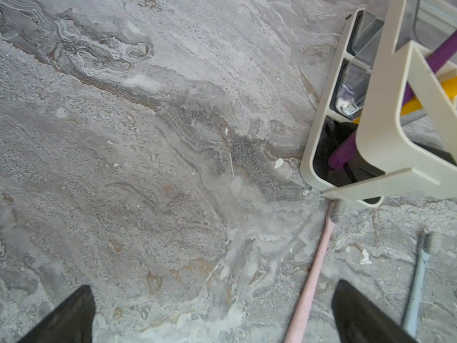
With depth held fixed, what translation aligns the gripper with the pink toothbrush at x=310, y=292? Roughly is fine.
Right by 9cm, down by 11cm
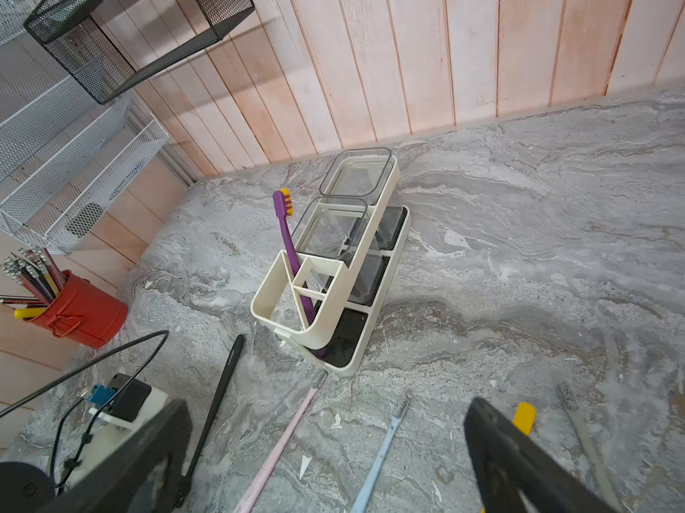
With depth held fixed, what translation aligns the gripper with the grey toothbrush at x=579, y=435? Roughly is fine.
Right by 20cm, down by 13cm
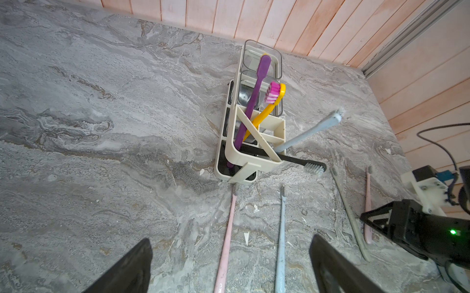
With depth held fixed, what translation aligns the gripper with the yellow brush at x=269, y=107? Roughly is fine.
Right by 4cm, up by 4cm
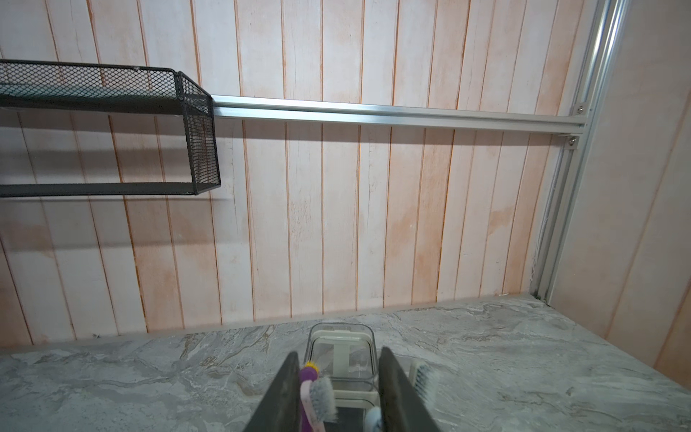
With depth held fixed, what translation aligns the gripper with the toothbrush at x=319, y=396? Roughly is fine.
Left by 1cm, down by 4cm
